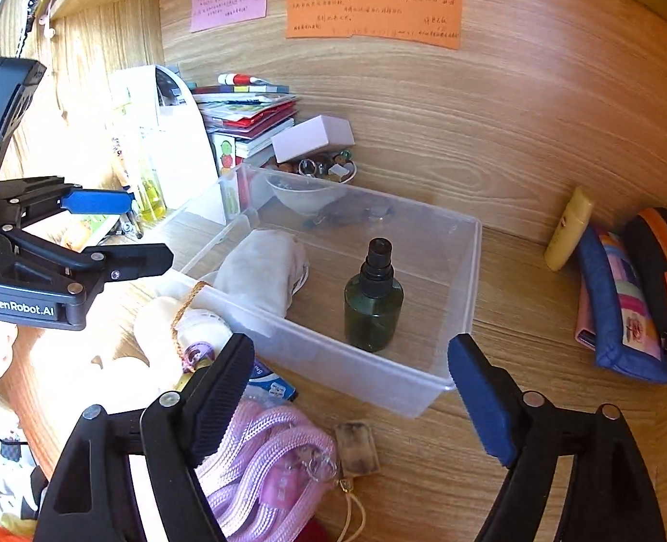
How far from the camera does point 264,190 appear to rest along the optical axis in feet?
1.06

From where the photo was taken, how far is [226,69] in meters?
0.35

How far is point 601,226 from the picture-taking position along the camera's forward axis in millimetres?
246

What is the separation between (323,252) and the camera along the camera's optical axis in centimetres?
31.7

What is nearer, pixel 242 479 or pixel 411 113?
pixel 242 479

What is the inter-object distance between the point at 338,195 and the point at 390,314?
13.8cm

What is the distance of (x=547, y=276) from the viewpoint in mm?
282

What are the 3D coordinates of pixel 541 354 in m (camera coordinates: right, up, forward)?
(0.187, -0.078, 0.216)

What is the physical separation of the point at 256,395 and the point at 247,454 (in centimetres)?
3.9

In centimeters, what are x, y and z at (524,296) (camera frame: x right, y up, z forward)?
(19.9, -2.8, 26.5)

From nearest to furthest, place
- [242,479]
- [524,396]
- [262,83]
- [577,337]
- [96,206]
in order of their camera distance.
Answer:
1. [524,396]
2. [242,479]
3. [96,206]
4. [577,337]
5. [262,83]

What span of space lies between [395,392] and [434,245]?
0.503 ft

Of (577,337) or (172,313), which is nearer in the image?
(172,313)

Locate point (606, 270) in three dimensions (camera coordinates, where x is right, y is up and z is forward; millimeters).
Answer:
(265, -2, 200)

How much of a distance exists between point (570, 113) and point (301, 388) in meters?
0.38

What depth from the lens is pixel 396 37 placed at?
0.24 m

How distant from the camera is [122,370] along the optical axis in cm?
18.1

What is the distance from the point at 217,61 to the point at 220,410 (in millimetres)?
463

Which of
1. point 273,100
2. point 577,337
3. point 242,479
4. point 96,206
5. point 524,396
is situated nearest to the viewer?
point 524,396

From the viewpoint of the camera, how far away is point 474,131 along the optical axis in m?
0.28

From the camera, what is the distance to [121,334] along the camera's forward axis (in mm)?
239

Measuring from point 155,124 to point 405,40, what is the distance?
275 millimetres

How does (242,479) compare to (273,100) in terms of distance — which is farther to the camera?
(273,100)
